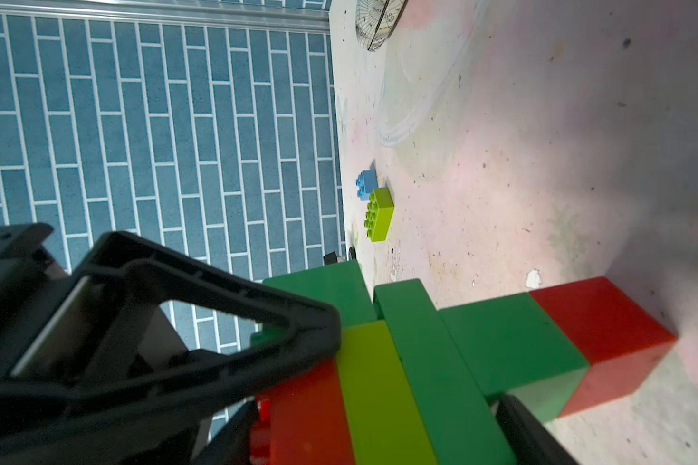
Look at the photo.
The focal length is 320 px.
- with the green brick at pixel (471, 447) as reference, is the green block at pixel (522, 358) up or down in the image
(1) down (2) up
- 2
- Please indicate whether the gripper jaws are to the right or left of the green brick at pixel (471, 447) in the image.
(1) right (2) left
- 2
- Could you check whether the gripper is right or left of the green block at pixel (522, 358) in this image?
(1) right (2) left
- 2
